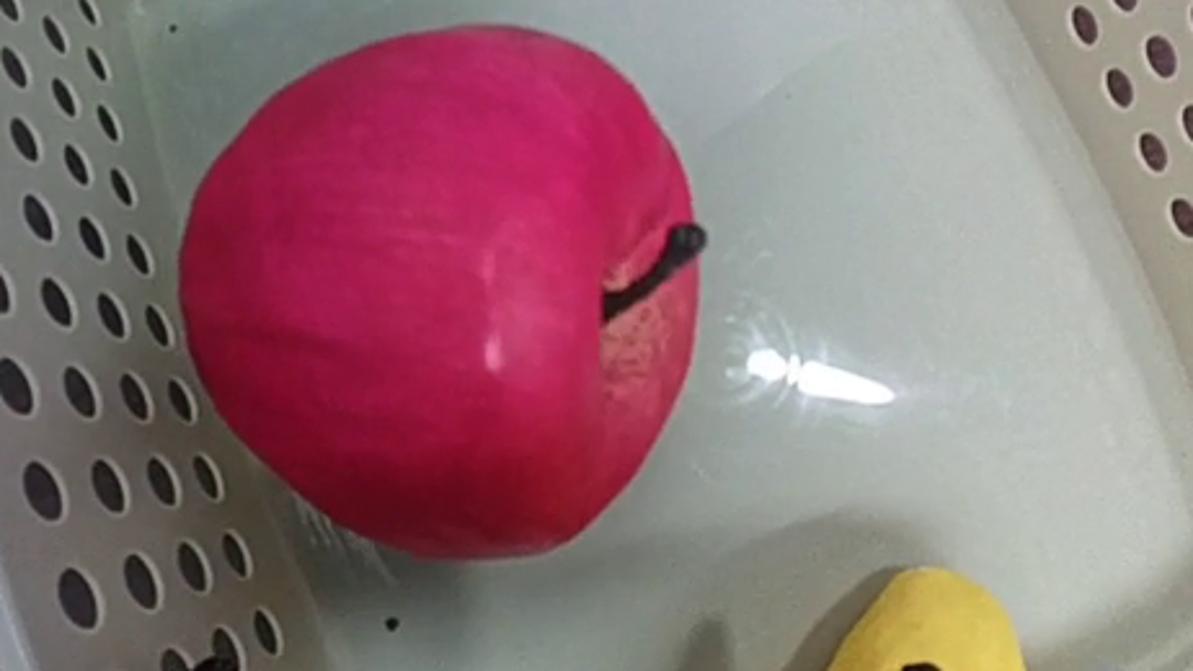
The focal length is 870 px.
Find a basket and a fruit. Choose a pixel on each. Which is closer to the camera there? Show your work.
Basket: pixel (982, 11), depth ≈ 17.5 cm
Fruit: pixel (442, 243), depth ≈ 9.7 cm
Depths: 9.7 < 17.5
Closer to the camera: fruit
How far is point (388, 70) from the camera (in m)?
0.11
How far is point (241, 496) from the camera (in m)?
0.15
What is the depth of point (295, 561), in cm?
16.1
